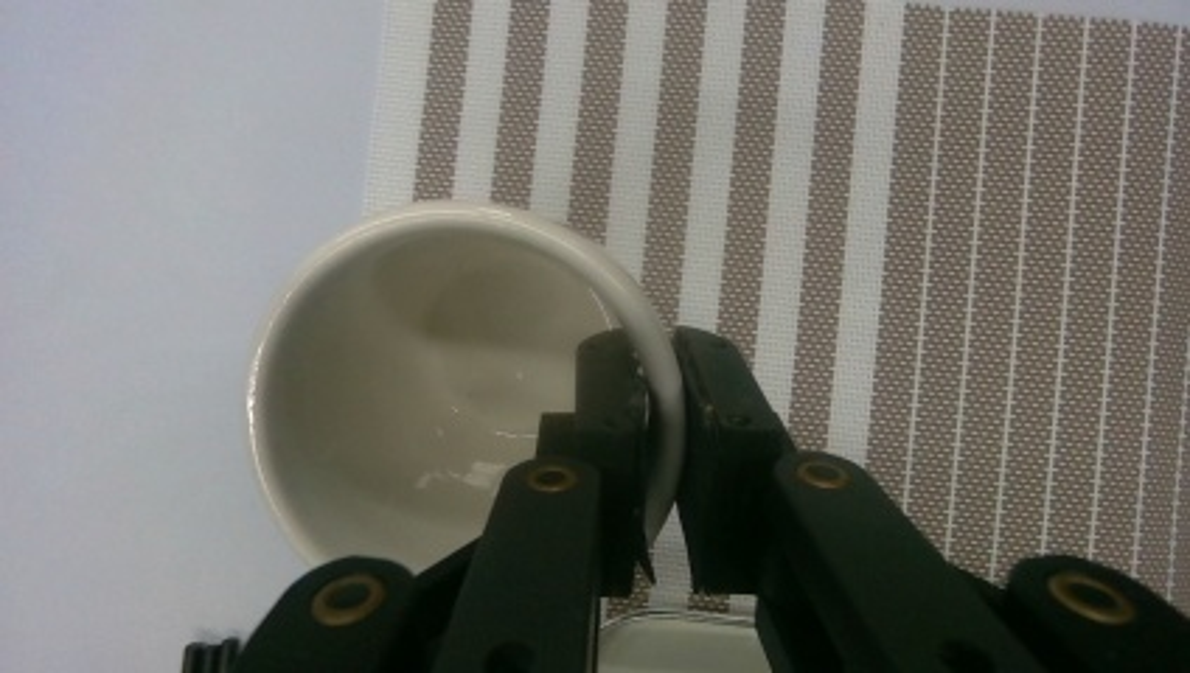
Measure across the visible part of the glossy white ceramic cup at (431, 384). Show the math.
Physical span ≈ 6.8 cm
Edge pixels: (249, 409), (672, 353)
Apparent span = √((672 − 249)² + (409 − 353)²) = 427 px
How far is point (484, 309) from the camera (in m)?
0.150
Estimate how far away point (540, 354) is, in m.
0.158
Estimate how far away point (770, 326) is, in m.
0.172
